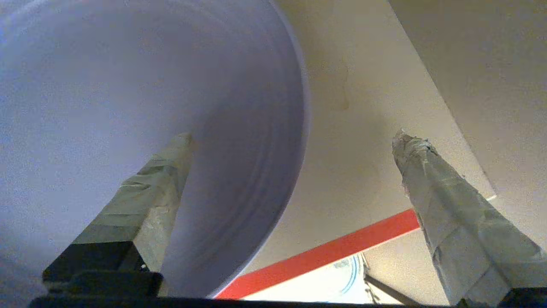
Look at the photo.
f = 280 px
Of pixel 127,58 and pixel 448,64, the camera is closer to pixel 448,64.
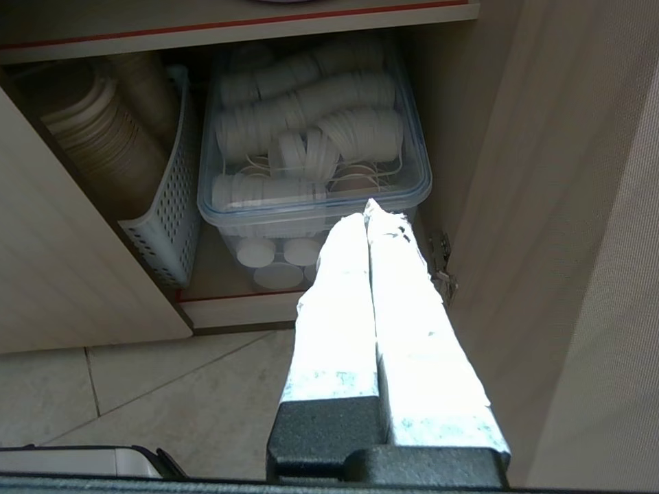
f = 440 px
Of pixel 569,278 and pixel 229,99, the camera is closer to pixel 569,278.
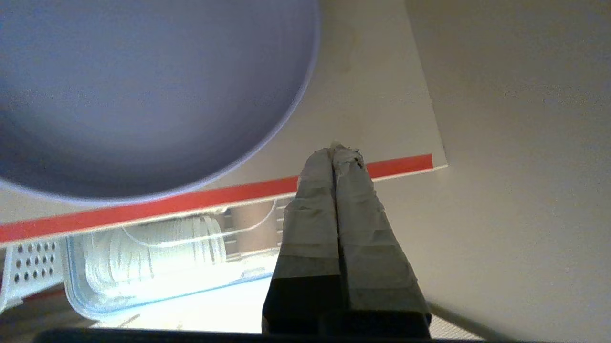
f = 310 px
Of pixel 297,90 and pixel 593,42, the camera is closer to pixel 593,42.
